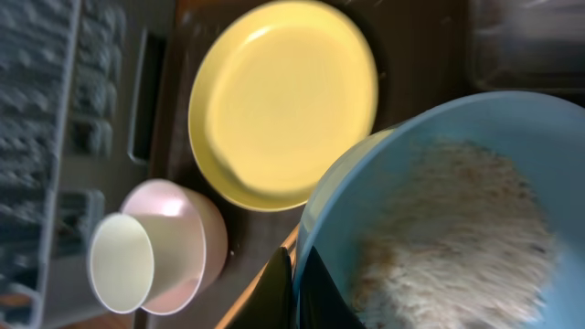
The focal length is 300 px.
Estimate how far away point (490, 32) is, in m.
0.200
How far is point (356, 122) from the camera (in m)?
0.233
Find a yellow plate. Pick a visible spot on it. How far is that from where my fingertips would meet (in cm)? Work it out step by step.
Where the fingertips would meet: at (289, 272), depth ≈ 9.5 cm
Yellow plate: at (285, 91), depth ≈ 27.1 cm
Forward = object depth - fingertip depth = 27.1 - 9.5 = 17.6 cm
Right of the fingertips ≈ -0.4 cm
Down from the fingertips ≈ -10.0 cm
Total distance = √(forward² + right² + down²) = √(17.6² + (-0.4)² + (-10.0)²) = 20.2 cm
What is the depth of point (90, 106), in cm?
28.4
